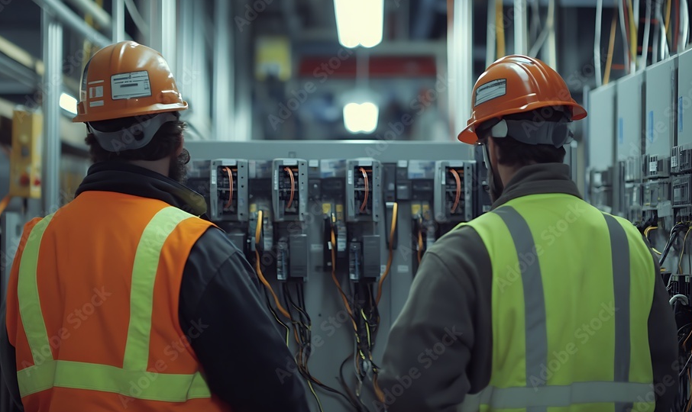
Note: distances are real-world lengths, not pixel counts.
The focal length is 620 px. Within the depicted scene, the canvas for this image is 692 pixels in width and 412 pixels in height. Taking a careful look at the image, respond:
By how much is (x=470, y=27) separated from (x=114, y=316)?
10.5 ft

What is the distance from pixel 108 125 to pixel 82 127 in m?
3.11

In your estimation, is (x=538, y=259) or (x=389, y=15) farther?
(x=389, y=15)

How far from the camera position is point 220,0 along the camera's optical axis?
574 centimetres

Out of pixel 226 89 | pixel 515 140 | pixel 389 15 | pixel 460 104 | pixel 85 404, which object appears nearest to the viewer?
pixel 85 404

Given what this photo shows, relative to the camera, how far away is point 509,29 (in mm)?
7945

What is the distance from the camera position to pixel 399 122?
9.96m

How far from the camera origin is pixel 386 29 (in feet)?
29.8

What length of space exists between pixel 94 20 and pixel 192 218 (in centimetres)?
300

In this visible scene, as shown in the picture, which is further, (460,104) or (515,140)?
(460,104)

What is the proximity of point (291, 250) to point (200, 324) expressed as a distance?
4.66ft

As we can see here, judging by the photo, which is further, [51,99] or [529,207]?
[51,99]

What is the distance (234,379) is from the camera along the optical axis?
4.66ft

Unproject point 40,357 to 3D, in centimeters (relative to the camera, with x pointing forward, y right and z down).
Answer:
(147, -72, 36)

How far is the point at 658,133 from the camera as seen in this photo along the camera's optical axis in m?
2.64

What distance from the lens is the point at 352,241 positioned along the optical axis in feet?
9.35

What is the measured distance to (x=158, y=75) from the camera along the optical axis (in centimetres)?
175

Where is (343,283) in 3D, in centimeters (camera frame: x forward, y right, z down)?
(292, -1, 37)

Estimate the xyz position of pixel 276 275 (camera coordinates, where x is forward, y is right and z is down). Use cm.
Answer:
(286, -32, 32)

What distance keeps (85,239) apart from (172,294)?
0.27 m

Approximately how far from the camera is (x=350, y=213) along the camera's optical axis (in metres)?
2.85

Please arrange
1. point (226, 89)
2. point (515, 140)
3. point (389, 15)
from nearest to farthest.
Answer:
point (515, 140) → point (226, 89) → point (389, 15)

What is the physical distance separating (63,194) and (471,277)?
3311 mm
